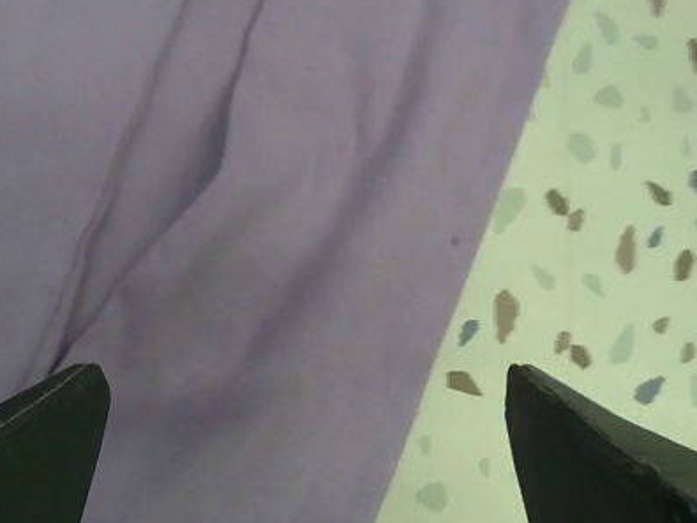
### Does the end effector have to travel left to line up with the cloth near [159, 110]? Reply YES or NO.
YES

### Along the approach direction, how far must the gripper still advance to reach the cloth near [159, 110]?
9.3 centimetres

